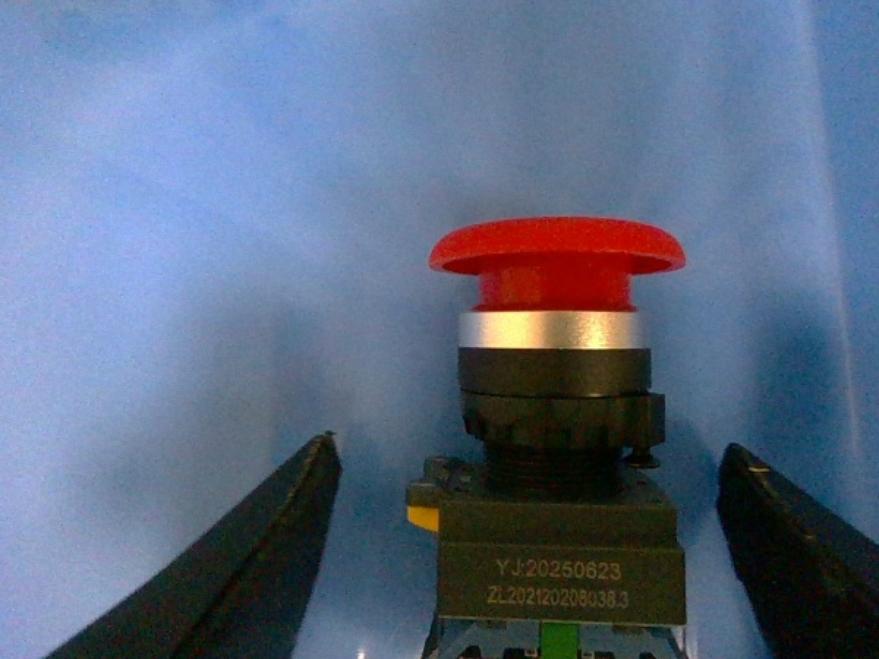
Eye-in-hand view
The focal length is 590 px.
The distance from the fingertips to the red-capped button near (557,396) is 1.8 cm.
